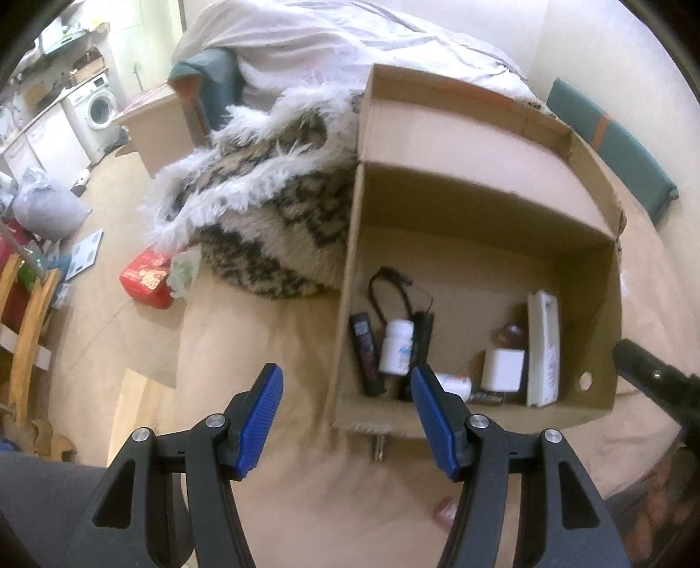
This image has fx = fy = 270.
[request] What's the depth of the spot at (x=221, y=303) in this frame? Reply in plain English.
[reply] The spot at (x=221, y=303) has a depth from the camera of 28.6 cm.
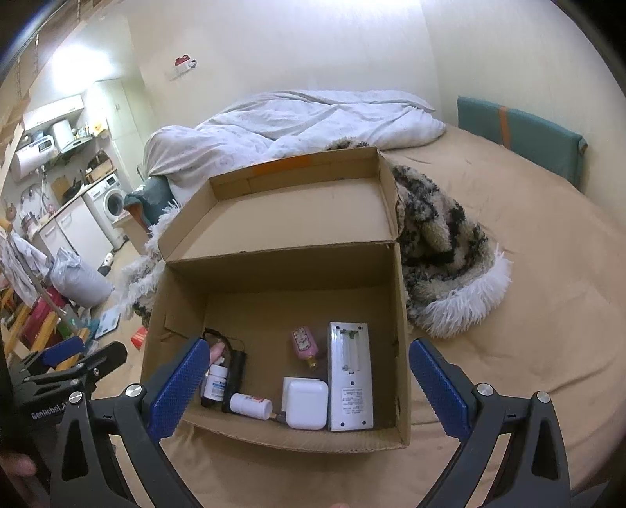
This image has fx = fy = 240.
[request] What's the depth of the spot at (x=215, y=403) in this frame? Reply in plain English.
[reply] The spot at (x=215, y=403) has a depth from the camera of 27.0 cm.
